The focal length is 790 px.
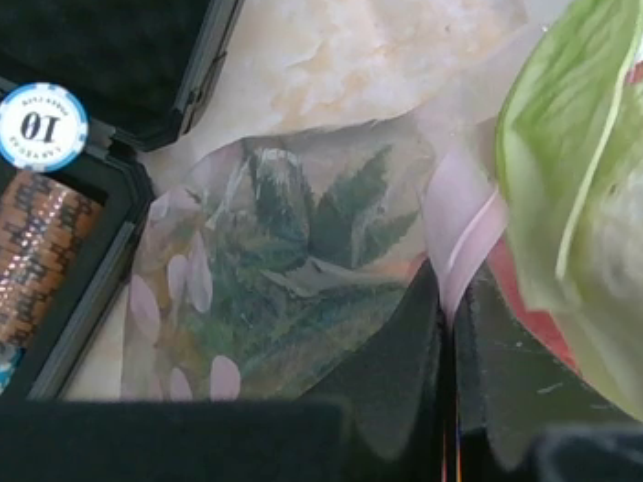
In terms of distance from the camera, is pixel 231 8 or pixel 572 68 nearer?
pixel 572 68

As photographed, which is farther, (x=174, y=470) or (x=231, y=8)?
(x=231, y=8)

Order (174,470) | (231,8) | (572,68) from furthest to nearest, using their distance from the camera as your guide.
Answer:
1. (231,8)
2. (572,68)
3. (174,470)

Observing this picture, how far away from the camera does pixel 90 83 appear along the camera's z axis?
385mm

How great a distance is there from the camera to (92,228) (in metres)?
0.375

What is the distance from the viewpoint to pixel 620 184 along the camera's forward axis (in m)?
0.121

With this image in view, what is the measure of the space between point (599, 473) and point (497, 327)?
0.248ft

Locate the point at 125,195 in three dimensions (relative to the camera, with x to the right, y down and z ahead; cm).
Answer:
(-8.7, -2.2, 37.8)

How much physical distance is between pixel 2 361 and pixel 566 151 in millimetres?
296

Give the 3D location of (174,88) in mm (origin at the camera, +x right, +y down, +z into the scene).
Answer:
(-65, -69, 369)

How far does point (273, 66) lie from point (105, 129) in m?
0.108

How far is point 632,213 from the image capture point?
11.7 cm

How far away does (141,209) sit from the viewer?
379mm

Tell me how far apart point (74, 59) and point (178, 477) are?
377mm

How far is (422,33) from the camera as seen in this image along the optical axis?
1.486 ft

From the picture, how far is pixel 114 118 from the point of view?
14.90 inches

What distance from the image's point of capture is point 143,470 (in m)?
0.034

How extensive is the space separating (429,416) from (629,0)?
8.8 cm

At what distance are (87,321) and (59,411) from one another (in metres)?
0.352

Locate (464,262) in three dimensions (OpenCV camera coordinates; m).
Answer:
(0.024, 0.004, 0.130)

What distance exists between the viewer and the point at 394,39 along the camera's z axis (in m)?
0.452

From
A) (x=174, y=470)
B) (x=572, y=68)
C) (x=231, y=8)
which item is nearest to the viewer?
(x=174, y=470)

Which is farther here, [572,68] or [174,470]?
[572,68]
